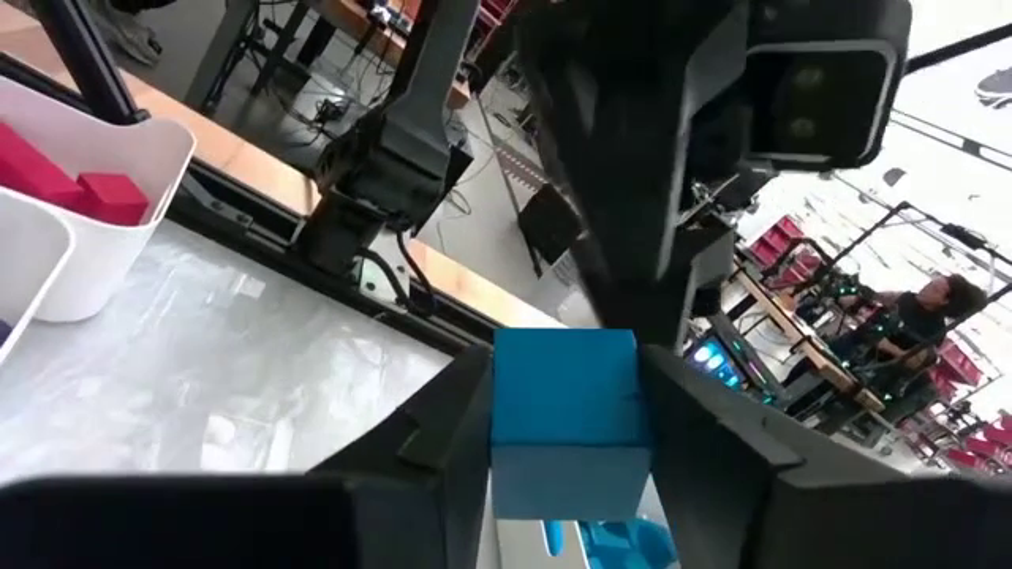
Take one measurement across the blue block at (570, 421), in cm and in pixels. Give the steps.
Actual span ≈ 4.1 cm
Opposite edges: (570, 329), (570, 519)
Apparent span = 519 - 329 = 190 px
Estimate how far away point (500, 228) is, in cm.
337.2
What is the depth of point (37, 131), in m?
0.327
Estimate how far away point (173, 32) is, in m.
2.086
